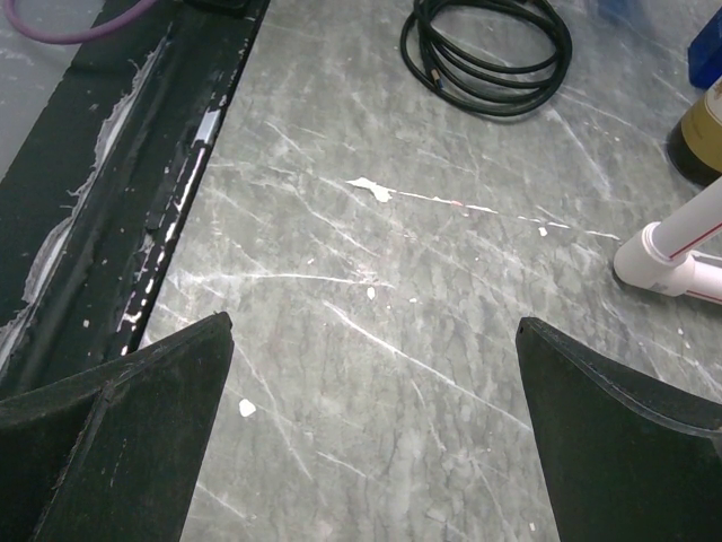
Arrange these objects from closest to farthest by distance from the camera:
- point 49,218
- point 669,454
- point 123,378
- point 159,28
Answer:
point 669,454
point 123,378
point 49,218
point 159,28

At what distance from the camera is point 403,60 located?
424mm

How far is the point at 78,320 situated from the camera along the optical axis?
306 mm

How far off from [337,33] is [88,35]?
0.19m

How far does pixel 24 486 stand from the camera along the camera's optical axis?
0.229 ft

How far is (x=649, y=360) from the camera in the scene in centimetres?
33.0

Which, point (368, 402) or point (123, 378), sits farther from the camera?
point (368, 402)

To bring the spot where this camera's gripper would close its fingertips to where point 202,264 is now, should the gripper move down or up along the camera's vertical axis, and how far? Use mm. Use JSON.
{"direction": "up", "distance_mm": 22}

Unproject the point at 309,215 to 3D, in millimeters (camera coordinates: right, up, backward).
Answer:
(-36, 40, -352)

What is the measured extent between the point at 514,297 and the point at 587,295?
0.06 m

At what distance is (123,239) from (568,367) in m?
0.31

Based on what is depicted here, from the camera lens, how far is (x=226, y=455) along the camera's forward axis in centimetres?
28.3

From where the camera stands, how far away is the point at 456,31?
446mm

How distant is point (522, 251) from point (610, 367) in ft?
0.88

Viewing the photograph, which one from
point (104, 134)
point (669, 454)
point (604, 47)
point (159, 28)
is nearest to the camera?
point (669, 454)

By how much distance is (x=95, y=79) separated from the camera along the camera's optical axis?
14.89 inches

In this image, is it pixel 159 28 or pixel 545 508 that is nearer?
pixel 545 508

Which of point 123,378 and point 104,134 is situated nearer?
point 123,378

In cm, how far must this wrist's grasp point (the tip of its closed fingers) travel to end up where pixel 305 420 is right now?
16.6

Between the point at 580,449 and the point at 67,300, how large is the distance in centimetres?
31.1

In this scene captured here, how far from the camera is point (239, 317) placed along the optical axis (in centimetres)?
31.7

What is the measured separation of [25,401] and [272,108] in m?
0.34

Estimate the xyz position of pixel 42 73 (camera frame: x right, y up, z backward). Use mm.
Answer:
(-238, 147, -377)

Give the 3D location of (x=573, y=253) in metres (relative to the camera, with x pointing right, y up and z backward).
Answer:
(0.161, 0.013, -0.359)

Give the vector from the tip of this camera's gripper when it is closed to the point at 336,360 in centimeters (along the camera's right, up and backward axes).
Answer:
(-1.8, -3.9, -16.2)

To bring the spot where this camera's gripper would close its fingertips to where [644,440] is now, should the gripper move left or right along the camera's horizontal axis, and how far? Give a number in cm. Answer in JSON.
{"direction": "right", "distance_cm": 4.0}

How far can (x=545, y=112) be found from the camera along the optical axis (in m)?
0.42
